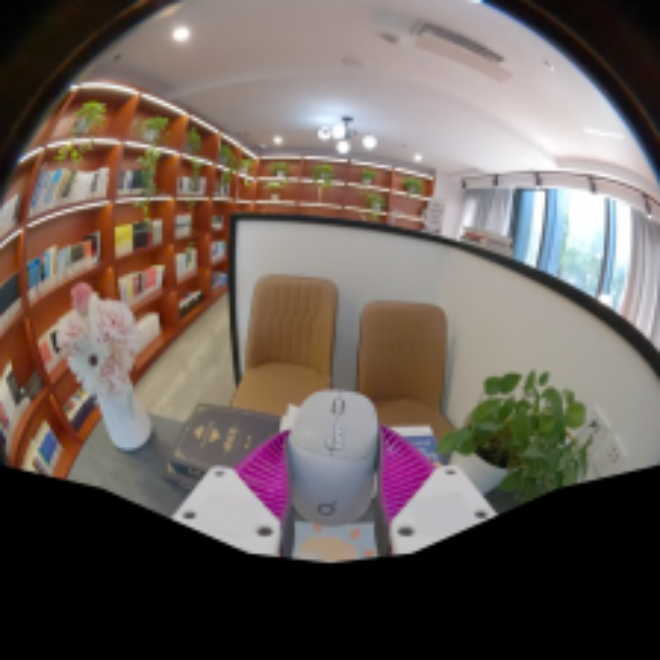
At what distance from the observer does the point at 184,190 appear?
200.0cm

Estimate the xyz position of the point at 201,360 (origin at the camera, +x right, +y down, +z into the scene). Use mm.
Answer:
(-1123, 276, 2036)

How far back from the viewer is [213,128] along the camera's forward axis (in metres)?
1.98

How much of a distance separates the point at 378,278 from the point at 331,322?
34.3 centimetres

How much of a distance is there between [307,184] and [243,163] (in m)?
1.18

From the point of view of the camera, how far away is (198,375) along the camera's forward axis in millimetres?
1848

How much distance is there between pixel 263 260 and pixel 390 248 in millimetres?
644

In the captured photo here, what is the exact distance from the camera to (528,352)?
61.9 centimetres

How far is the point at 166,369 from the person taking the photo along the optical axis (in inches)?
71.65

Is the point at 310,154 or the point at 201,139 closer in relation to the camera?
the point at 201,139

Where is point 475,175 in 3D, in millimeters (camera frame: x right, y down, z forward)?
(2273, -2413, 3003)

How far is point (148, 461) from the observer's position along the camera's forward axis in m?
0.38

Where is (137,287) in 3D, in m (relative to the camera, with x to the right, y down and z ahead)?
(-1.550, -0.335, 1.602)

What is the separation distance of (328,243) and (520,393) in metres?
1.05

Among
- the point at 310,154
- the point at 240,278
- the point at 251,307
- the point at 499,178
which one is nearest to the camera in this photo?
the point at 251,307

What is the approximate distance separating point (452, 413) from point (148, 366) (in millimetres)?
2185

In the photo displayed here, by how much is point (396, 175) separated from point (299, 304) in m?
3.78

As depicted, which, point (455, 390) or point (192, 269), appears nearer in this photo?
point (455, 390)

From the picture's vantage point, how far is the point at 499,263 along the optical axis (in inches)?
30.78

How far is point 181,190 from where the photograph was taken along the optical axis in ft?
6.39

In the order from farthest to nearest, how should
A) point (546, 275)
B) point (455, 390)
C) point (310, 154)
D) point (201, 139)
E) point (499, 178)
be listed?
point (310, 154) → point (499, 178) → point (201, 139) → point (455, 390) → point (546, 275)

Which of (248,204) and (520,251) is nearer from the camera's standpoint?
(520,251)

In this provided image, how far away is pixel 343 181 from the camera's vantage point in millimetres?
3864
